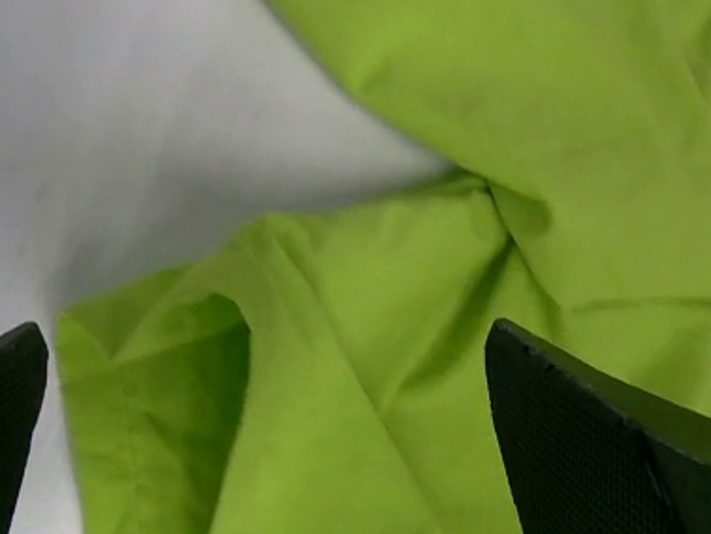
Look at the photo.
**Question:** Can you see whether the spot at (382, 292) or the spot at (104, 36) is farther from the camera?
**Answer:** spot at (382, 292)

**Question:** Say which is more distant from the camera: the spot at (683, 87) or the spot at (175, 74).
**Answer:** spot at (683, 87)

**Question:** Work out whether the spot at (36, 196) or the spot at (326, 209) is the more distant one.
**Answer:** spot at (326, 209)

**Question:** I need the actual distance from the spot at (36, 196) to the spot at (683, 87), not the on-screen one. Answer in cm.
**Answer:** 26.6

**Question:** How far does the camera sit from the spot at (251, 160) (cm)?
**Answer:** 25.9

